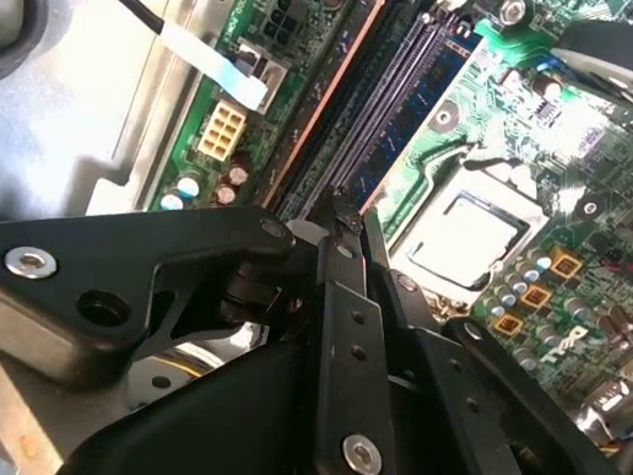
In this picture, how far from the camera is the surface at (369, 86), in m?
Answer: Estimated at 0.163 m.
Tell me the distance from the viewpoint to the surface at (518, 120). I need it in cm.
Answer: About 17.6 cm.
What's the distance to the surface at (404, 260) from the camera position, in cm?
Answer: Estimated at 20.2 cm.
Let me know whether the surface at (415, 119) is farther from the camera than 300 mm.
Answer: No
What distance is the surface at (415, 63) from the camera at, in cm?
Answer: Looks like 16.0 cm.
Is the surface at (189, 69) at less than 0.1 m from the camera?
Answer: No
